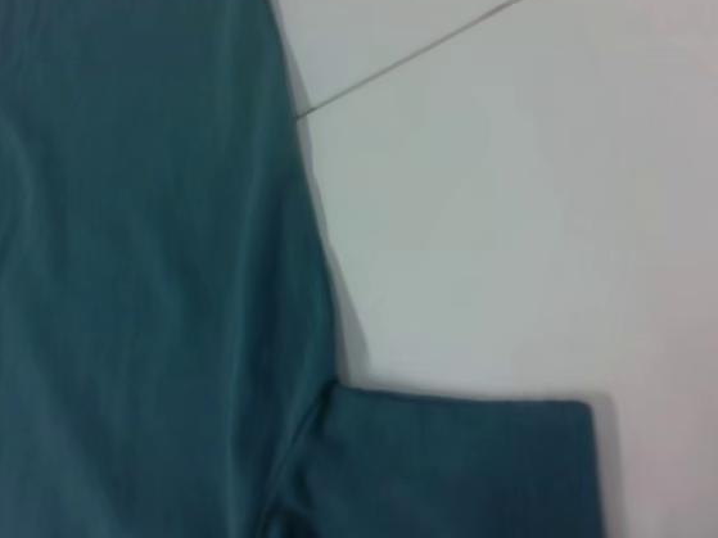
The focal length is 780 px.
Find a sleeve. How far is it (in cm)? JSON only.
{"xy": [379, 466], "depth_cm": 23.4}
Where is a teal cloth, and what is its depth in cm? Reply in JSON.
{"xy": [117, 329], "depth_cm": 31.3}
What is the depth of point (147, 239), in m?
0.330
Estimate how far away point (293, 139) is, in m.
0.318
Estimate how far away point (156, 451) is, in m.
0.274
